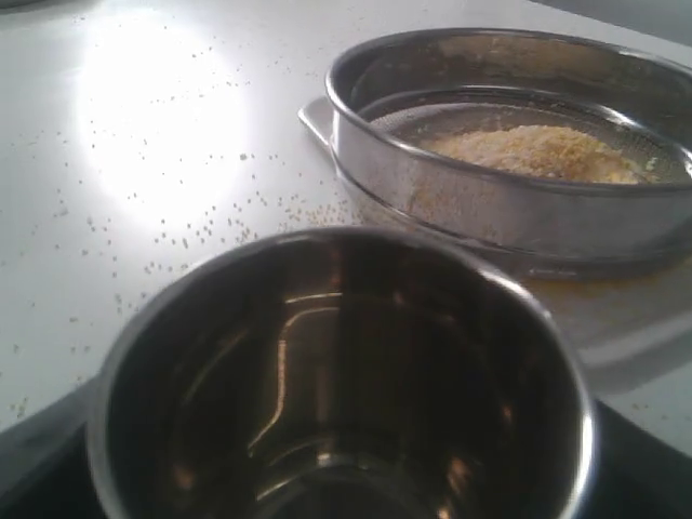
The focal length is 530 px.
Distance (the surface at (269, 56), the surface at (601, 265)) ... 37.7 centimeters
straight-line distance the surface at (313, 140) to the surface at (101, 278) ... 16.8 centimeters
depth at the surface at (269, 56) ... 50.1 centimeters
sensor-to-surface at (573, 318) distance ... 21.4 centimeters
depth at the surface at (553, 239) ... 21.3 centimeters
